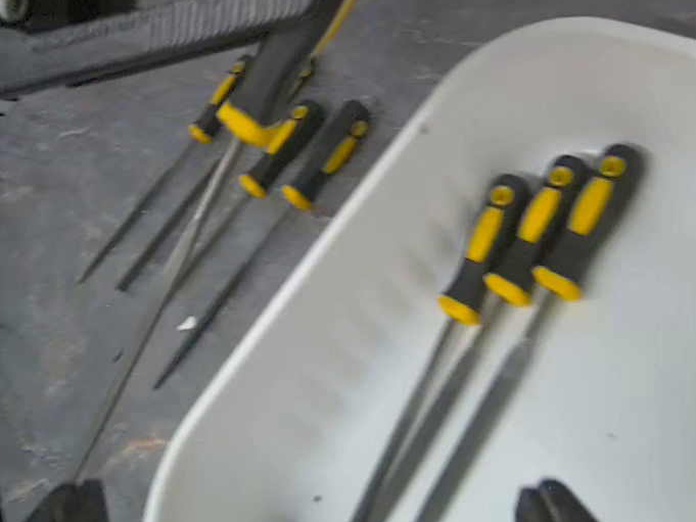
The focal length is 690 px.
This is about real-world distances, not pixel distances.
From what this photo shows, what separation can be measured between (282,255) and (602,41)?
0.188 meters

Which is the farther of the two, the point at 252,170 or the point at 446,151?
the point at 252,170

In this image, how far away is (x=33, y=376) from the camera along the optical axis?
1.387 feet

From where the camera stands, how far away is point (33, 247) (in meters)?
0.486

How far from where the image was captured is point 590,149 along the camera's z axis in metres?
0.293

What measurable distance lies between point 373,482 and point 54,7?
20.6 centimetres

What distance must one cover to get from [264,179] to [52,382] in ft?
0.555

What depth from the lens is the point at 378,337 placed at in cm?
29.7

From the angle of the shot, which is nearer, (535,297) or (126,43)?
(126,43)

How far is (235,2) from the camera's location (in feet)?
0.414

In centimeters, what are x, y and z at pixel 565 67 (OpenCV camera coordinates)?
(8.5, -7.1, 26.5)

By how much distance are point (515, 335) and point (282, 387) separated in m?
0.093

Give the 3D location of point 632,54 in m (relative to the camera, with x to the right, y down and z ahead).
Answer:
(0.099, -0.069, 0.239)

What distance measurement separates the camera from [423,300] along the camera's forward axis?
0.301m

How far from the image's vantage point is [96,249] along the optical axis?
1.468 ft

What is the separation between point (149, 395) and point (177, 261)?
72 mm

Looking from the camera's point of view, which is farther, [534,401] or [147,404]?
[147,404]

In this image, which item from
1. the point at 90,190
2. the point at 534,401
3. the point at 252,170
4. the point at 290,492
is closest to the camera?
the point at 534,401

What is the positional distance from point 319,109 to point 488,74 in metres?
0.140

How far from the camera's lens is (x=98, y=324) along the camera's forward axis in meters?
0.415

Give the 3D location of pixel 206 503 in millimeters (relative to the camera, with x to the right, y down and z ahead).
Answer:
(-53, 79, 267)

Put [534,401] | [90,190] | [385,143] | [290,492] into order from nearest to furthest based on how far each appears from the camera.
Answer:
[534,401] < [290,492] < [385,143] < [90,190]

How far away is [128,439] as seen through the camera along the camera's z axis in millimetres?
364
